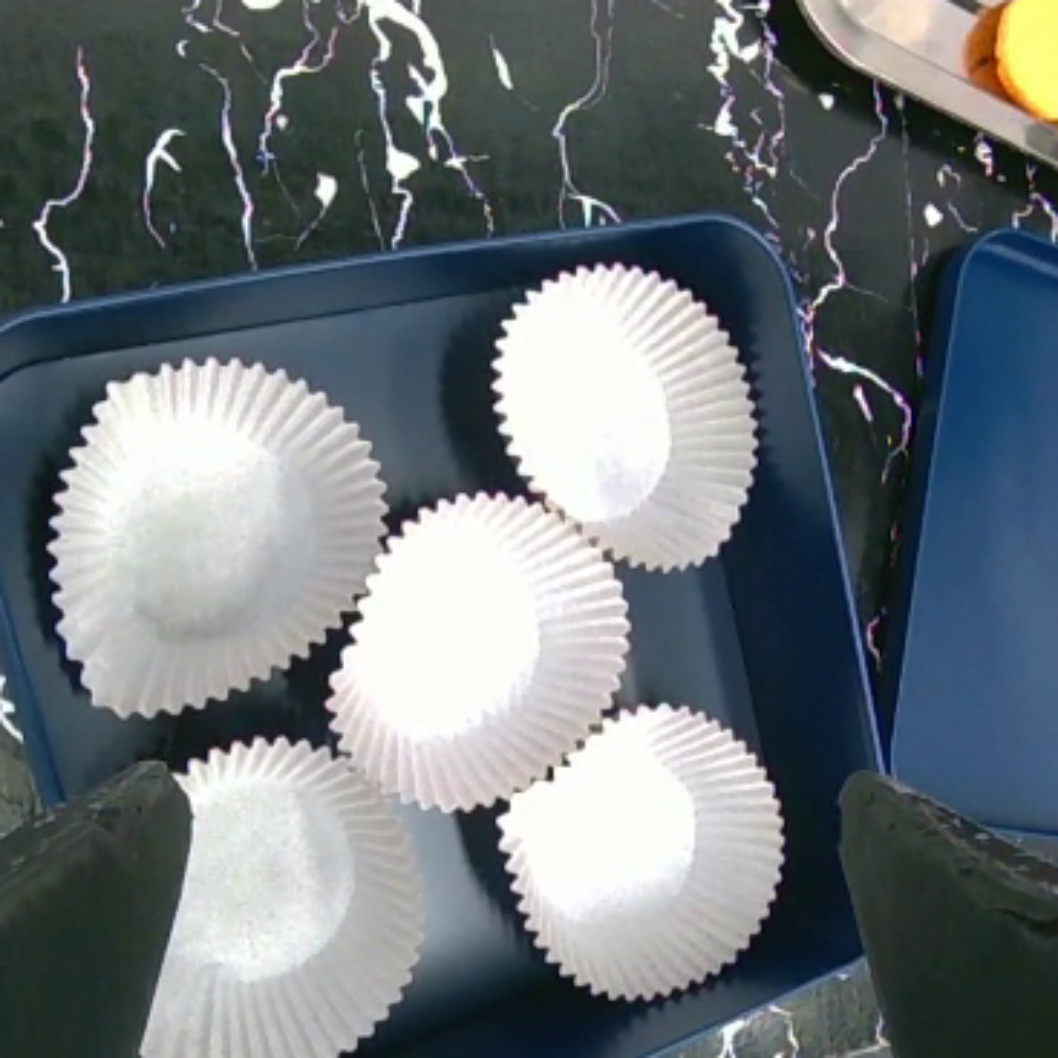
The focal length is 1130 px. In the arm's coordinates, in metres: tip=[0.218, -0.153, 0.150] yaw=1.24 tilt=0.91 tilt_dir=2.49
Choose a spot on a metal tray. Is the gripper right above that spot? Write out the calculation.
Metal tray: at (898, 4)
Going straight down, the gripper lands at: (336, 715)
Gap right in the image ≈ 0.174 m
Gap up in the image ≈ 0.211 m
Image right, in the arm's axes = (cos(yaw), sin(yaw)) = (cos(1.24), sin(1.24)) = (0.325, 0.946)
Image up, in the arm's axes = (-sin(yaw), cos(yaw)) = (-0.946, 0.325)
Move = gap right × image right + gap up × image up = 0.174 × (0.325, 0.946) + 0.211 × (-0.946, 0.325) = (-0.143, 0.233) m
New position = tip + move = (0.218, -0.153) + (-0.143, 0.233) = (0.075, 0.080) m
Length of the move = √((-0.143)² + 0.233²) = 0.273 m
Lined up (within 0.02 m)? 0.273 ≥ 0.02, so no
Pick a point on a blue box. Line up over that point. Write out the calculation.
Blue box: at (745, 638)
Going straight down, the gripper lands at: (336, 715)
Gap right in the image ≈ 0.121 m
Gap up in the image ≈ 0.018 m
Image right, in the arm's axes = (cos(yaw), sin(yaw)) = (cos(1.24), sin(1.24)) = (0.325, 0.946)
Image up, in the arm's axes = (-sin(yaw), cos(yaw)) = (-0.946, 0.325)
Move = gap right × image right + gap up × image up = 0.121 × (0.325, 0.946) + 0.018 × (-0.946, 0.325) = (0.022, 0.120) m
New position = tip + move = (0.218, -0.153) + (0.022, 0.120) = (0.240, -0.033) m
Length of the move = √(0.022² + 0.120²) = 0.122 m
Lined up before the move (within 0.02 m)? 0.122 ≥ 0.02, so no
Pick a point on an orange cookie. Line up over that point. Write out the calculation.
Orange cookie: at (1053, 53)
Going straight down, the gripper lands at: (336, 715)
Gap right in the image ≈ 0.226 m
Gap up in the image ≈ 0.203 m
Image right, in the arm's axes = (cos(yaw), sin(yaw)) = (cos(1.24), sin(1.24)) = (0.325, 0.946)
Image up, in the arm's axes = (-sin(yaw), cos(yaw)) = (-0.946, 0.325)
Move = gap right × image right + gap up × image up = 0.226 × (0.325, 0.946) + 0.203 × (-0.946, 0.325) = (-0.119, 0.280) m
New position = tip + move = (0.218, -0.153) + (-0.119, 0.280) = (0.099, 0.127) m
Length of the move = √((-0.119)² + 0.280²) = 0.304 m
Lined up before the move (within 0.02 m)? 0.304 ≥ 0.02, so no
